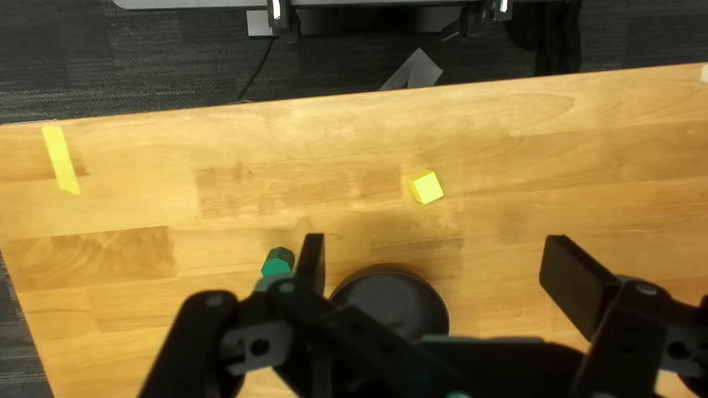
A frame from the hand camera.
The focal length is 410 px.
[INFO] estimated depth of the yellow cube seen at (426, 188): 52 centimetres
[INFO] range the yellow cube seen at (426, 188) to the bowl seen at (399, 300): 18 centimetres
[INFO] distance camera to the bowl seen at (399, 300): 59 centimetres
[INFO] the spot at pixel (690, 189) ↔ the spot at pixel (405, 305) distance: 42 centimetres
